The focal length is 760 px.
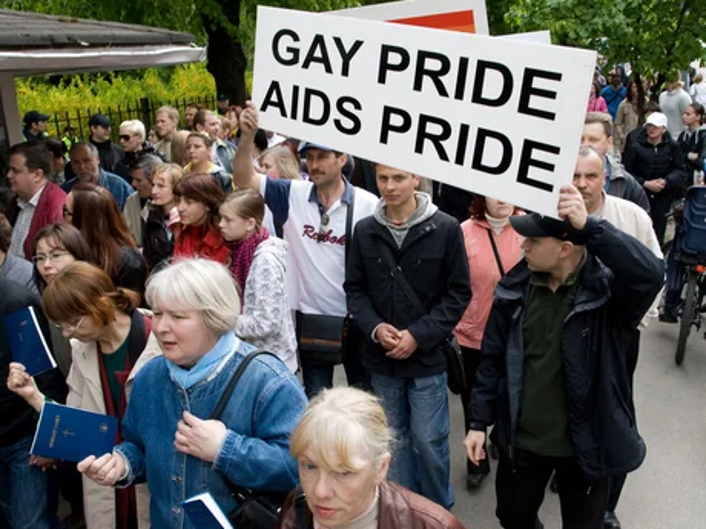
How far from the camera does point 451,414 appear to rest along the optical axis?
568cm

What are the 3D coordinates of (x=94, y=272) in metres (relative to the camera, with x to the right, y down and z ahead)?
(-1.03, 0.03, 3.00)

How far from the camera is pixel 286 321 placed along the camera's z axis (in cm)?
374

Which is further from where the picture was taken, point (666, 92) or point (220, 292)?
point (666, 92)

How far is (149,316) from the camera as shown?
3.23 m

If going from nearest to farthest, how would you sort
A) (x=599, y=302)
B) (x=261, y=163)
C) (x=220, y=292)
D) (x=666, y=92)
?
(x=220, y=292) → (x=599, y=302) → (x=261, y=163) → (x=666, y=92)

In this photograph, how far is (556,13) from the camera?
488 inches

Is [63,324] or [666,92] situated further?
[666,92]

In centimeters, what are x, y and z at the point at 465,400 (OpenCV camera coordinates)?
(70, 85, 477)

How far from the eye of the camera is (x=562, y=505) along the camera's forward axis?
3291 mm

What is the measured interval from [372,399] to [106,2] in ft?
43.9

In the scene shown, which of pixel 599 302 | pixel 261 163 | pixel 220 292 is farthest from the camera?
pixel 261 163

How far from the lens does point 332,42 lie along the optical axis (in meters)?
3.28

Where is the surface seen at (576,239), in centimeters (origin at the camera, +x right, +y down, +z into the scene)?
(80, -9, 277)

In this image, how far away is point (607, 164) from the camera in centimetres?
522

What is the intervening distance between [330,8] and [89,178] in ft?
27.5

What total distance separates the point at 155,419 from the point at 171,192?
10.1ft

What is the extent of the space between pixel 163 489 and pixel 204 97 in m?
15.7

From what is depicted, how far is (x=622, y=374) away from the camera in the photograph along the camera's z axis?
3.05m

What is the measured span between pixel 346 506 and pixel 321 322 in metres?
2.25

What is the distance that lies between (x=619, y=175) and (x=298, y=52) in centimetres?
260

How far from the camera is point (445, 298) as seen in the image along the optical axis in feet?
12.6

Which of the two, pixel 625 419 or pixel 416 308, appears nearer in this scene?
pixel 625 419
